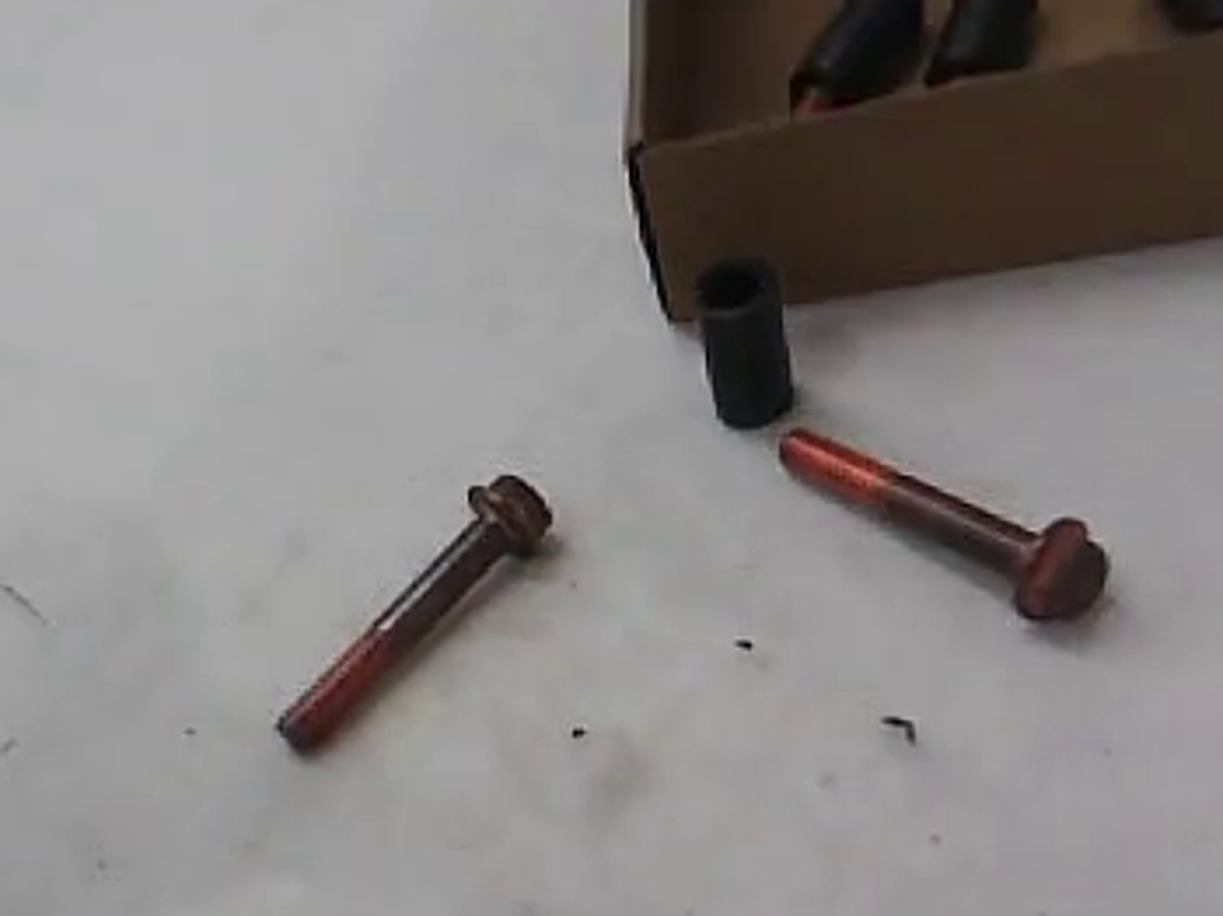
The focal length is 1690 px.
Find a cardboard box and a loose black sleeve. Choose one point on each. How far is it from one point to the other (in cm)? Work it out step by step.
Cardboard box: at (1015, 169), depth ≈ 36.7 cm
Loose black sleeve: at (746, 337), depth ≈ 35.6 cm
Difference across the image ≈ 7.1 cm
Depth difference = 36.7 - 35.6 = 1.1 cm
Total distance = √(difference across the image² + depth difference²) = √(7.1² + 1.1²) = 7.2 cm
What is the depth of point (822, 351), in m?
0.38
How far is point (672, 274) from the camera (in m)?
0.39
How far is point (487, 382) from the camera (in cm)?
40.4
